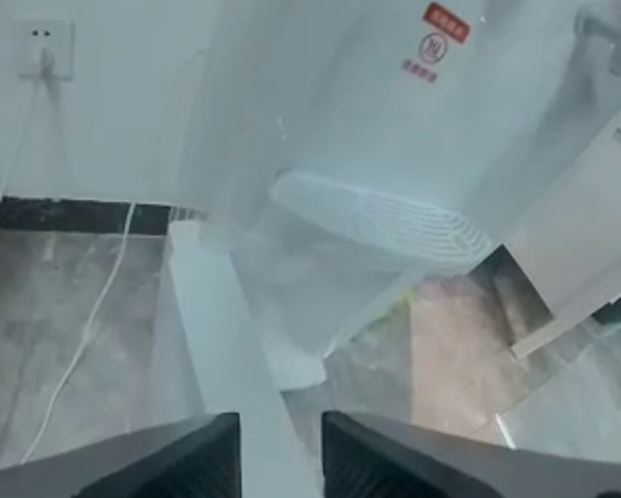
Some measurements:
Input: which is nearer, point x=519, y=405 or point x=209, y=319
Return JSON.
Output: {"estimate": "point x=209, y=319"}
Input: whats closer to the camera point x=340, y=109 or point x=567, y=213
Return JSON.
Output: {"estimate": "point x=340, y=109"}
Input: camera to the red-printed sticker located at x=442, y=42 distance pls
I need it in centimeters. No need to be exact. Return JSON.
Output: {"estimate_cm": 18}
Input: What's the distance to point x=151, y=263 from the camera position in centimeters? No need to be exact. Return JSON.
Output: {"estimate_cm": 62}
